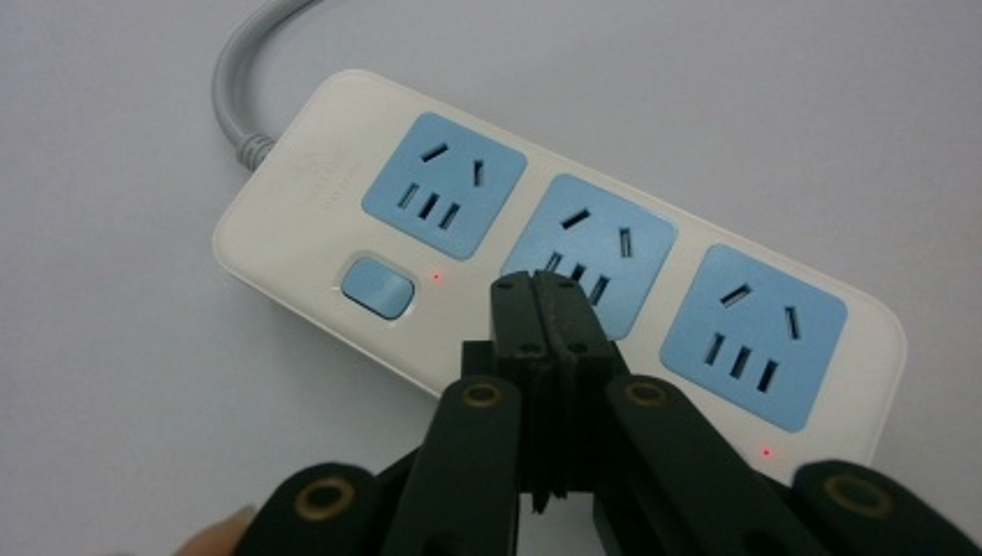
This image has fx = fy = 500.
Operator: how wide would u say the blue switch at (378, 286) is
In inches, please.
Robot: about 0.5 inches
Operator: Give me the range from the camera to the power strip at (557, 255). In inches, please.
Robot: about 4.9 inches
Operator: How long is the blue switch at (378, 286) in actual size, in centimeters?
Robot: about 1.9 centimeters
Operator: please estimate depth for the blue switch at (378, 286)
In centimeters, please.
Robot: about 12.6 centimeters
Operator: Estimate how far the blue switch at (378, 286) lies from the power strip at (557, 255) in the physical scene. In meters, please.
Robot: about 0.045 meters
